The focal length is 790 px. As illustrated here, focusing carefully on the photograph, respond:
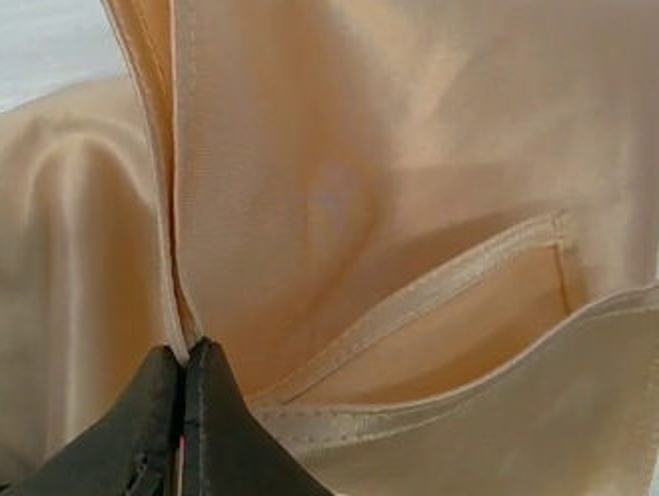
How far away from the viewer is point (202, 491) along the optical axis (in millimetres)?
79

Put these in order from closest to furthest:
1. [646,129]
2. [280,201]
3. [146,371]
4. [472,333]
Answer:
[146,371] < [280,201] < [472,333] < [646,129]

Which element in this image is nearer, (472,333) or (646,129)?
(472,333)

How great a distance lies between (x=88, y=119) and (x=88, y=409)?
0.099 m

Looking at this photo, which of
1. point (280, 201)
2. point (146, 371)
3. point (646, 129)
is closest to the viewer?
point (146, 371)

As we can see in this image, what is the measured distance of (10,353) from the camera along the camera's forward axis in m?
0.268

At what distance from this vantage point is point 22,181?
25.4 centimetres

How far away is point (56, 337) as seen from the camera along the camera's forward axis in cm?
26.0

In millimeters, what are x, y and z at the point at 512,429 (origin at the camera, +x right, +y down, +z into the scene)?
(51, 51, 230)

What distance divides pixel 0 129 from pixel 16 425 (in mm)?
107

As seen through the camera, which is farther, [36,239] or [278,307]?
[36,239]

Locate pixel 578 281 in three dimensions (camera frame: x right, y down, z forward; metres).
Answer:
(0.071, 0.010, 0.241)

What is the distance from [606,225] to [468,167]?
4.4 centimetres

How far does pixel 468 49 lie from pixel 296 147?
0.063 metres

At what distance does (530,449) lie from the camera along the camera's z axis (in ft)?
0.769

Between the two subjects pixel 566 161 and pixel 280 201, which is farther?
pixel 566 161

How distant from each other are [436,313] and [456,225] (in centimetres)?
2.7

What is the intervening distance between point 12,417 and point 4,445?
13 millimetres

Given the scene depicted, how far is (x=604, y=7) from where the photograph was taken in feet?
0.849

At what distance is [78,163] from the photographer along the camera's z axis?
0.250 metres

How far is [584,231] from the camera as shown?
0.794ft

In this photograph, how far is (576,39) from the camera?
24.6 centimetres

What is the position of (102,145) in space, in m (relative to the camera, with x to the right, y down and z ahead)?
(-0.074, -0.034, 0.251)
